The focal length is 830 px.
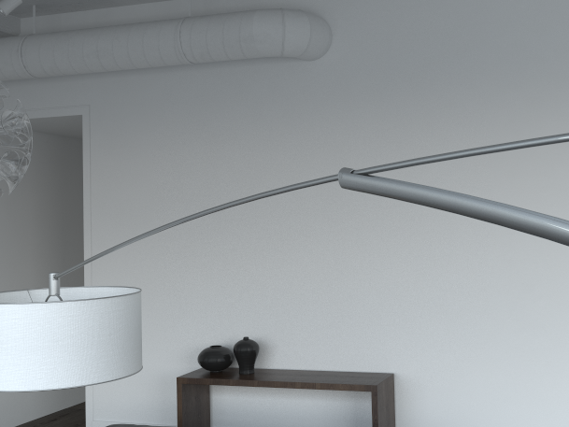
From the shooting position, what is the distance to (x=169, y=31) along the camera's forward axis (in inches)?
217

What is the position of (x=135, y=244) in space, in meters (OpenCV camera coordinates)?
(-1.08, 0.22, 6.14)

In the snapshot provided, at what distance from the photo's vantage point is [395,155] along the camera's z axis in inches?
211

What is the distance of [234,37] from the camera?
210 inches

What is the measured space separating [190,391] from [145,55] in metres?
2.26

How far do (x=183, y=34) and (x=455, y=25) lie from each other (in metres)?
1.78

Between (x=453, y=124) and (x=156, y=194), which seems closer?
(x=453, y=124)

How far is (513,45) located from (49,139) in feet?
13.9

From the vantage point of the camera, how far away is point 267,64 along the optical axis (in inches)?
225

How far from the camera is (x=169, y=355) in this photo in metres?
6.03

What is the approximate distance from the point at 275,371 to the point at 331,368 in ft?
1.22

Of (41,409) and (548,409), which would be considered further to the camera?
(41,409)

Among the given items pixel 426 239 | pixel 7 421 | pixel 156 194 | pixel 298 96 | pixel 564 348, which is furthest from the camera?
pixel 7 421

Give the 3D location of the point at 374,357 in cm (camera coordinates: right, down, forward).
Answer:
(59, 94, 544)

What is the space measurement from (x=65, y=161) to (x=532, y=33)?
4.43 metres

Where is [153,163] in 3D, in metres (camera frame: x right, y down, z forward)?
(-0.94, -0.37, 6.08)

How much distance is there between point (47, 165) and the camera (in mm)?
7416

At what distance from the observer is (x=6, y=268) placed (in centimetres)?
694

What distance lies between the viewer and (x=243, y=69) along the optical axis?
579cm

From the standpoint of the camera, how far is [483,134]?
5.14 metres

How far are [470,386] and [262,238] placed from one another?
170cm

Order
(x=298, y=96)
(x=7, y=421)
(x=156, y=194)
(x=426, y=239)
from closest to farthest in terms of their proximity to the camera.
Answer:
(x=426, y=239) < (x=298, y=96) < (x=156, y=194) < (x=7, y=421)

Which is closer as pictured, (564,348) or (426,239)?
(564,348)
